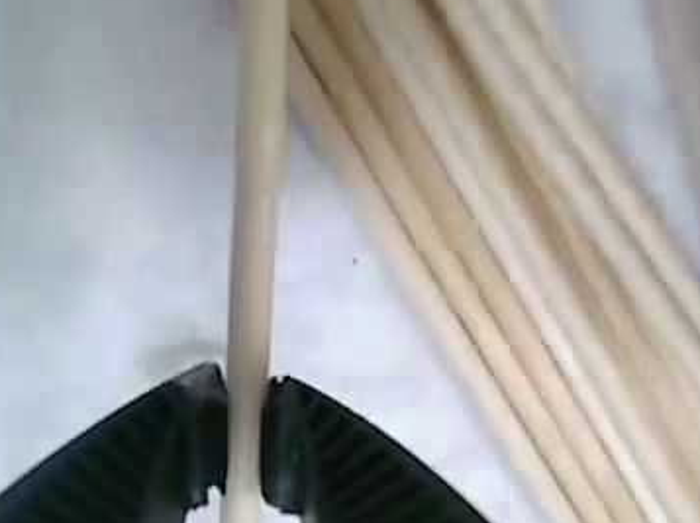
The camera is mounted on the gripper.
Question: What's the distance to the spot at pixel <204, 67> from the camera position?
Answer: Somewhere near 0.183m.

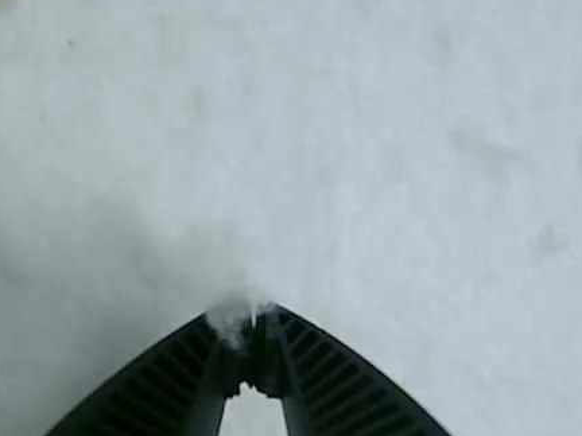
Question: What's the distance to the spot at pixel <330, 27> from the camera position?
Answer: Somewhere near 0.181m.

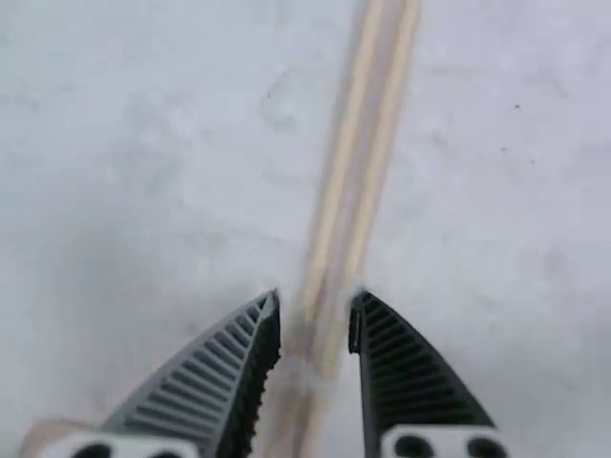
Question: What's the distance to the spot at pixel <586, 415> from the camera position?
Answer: Somewhere near 0.155m.

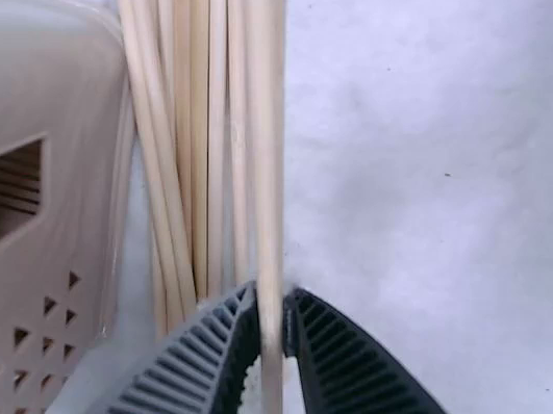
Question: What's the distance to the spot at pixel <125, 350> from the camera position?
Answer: Somewhere near 0.223m.

